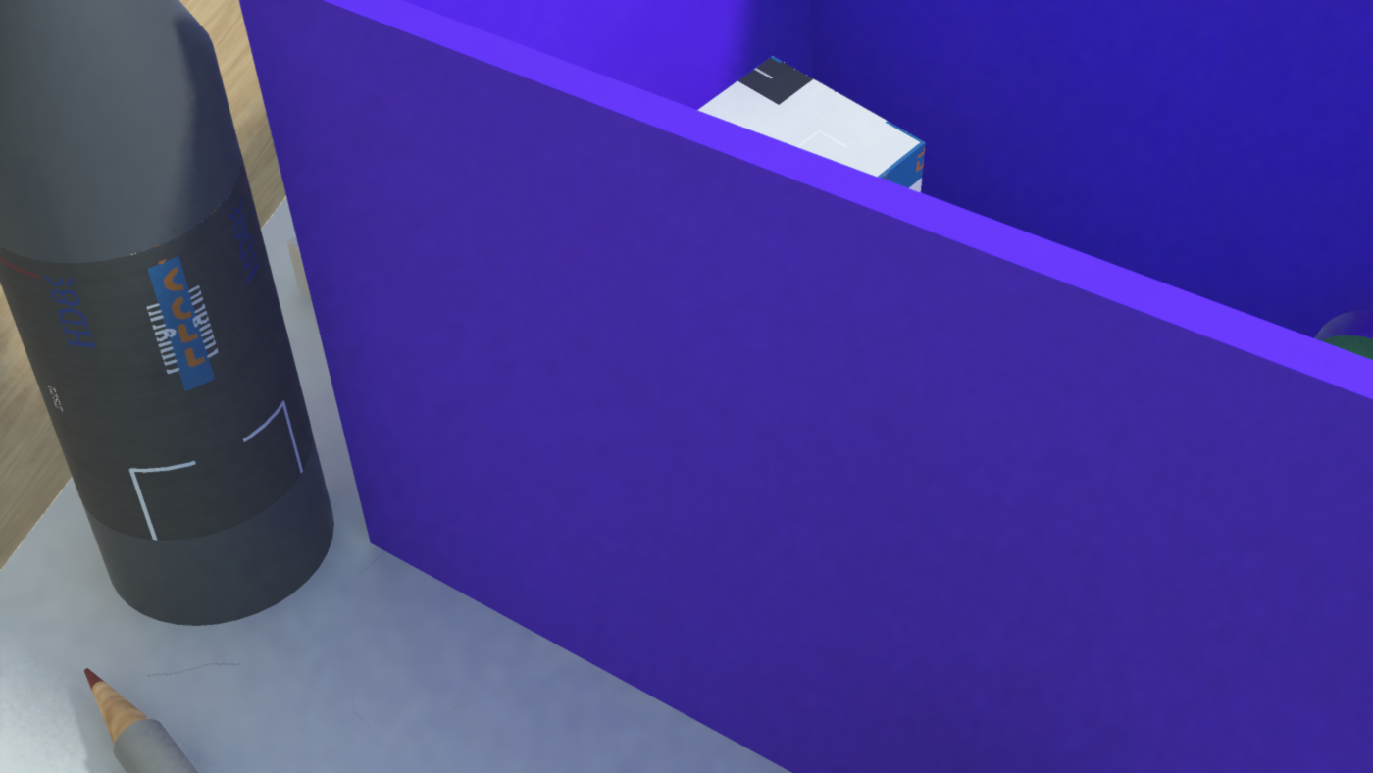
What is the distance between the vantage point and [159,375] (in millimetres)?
601

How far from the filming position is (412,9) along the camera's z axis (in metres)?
0.53

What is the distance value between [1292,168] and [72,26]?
39.0 centimetres

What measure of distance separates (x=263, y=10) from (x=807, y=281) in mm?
173

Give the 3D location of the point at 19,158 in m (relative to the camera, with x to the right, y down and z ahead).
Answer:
(-0.176, -0.060, 0.548)

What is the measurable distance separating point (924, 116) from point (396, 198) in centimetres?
27.6

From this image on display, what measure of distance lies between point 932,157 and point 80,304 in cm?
33.9

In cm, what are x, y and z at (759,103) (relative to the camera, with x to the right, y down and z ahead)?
(2.4, -9.1, 67.3)

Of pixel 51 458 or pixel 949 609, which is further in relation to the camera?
pixel 51 458

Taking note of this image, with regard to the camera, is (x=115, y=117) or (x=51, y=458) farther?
(x=51, y=458)

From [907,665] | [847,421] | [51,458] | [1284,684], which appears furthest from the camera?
[51,458]

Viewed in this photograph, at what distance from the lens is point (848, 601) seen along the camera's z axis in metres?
0.54

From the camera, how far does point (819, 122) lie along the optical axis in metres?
0.67

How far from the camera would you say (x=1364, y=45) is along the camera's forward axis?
2.119 ft

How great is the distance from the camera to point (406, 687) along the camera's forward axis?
25.47 inches

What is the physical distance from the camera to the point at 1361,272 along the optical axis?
0.70 meters

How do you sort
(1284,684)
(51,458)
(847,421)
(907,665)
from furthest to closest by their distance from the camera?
(51,458), (907,665), (847,421), (1284,684)

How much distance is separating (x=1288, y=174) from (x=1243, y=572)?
280 mm

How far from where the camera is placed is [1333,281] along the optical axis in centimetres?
70.6

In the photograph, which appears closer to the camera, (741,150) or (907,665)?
(741,150)

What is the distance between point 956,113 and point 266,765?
0.34 meters

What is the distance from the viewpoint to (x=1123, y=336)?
428 mm

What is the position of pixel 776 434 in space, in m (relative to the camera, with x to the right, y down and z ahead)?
(0.022, 0.012, 0.521)
